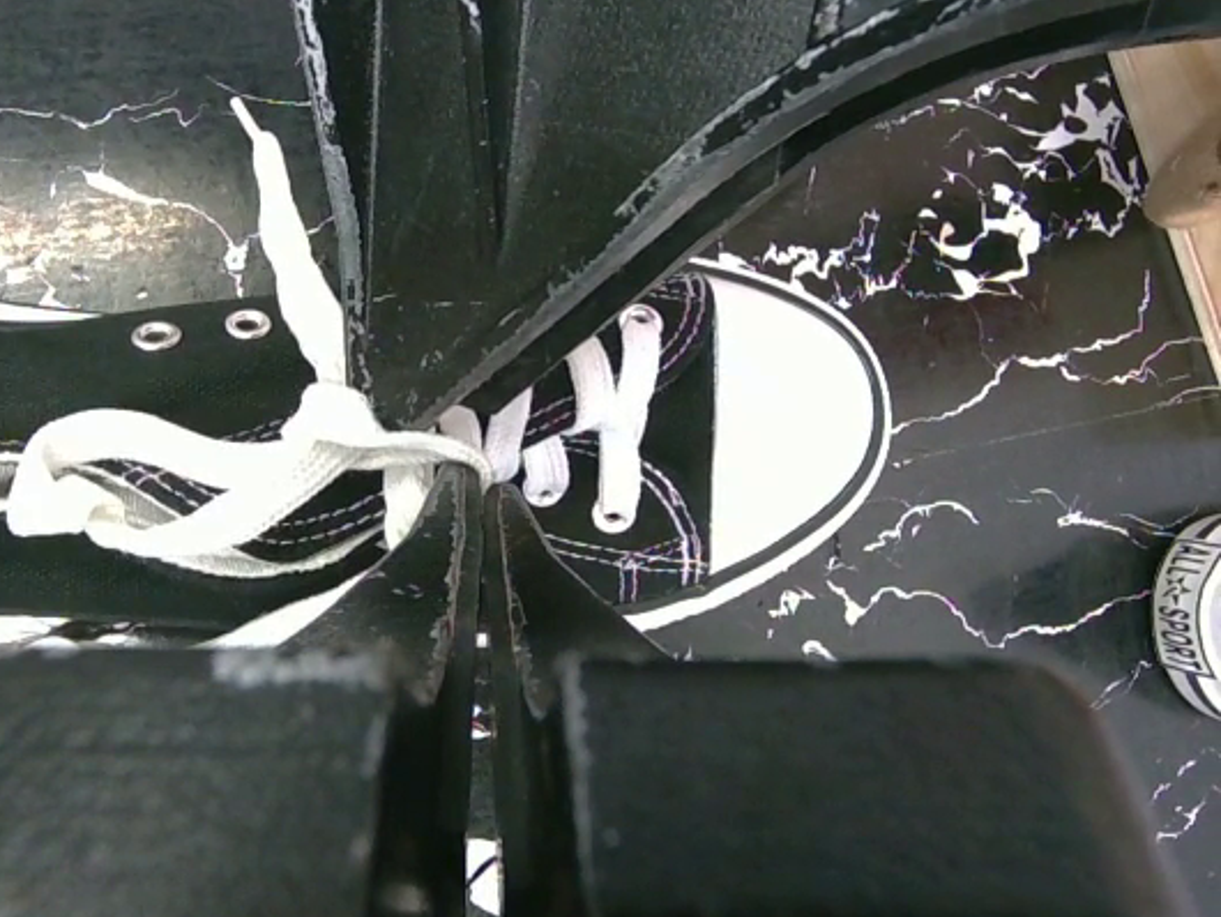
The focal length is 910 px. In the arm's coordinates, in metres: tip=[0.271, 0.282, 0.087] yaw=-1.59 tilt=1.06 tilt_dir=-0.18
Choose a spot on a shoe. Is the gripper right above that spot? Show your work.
Shoe: pixel (1187, 584)
Spot straight below the gripper: (482, 502)
Error right in the image ≈ 0.233 m
Error up in the image ≈ -0.021 m
Image right, in the arm's axes = (cos(yaw), sin(yaw)) = (cos(-1.59), sin(-1.59)) = (-0.019, -1.000)
Image up, in the arm's axes = (-sin(yaw), cos(yaw)) = (1.000, -0.019)
Move = error right × image right + error up × image up = 0.233 × (-0.019, -1.000) + (-0.021) × (1.000, -0.019) = (-0.025, -0.233) m
Target = tip + move = (0.271, 0.282) + (-0.025, -0.233) = (0.246, 0.049) m
Distance to move = √((-0.025)² + (-0.233)²) = 0.234 m
Lined up (within 0.02 m)? 0.234 ≥ 0.02, so no
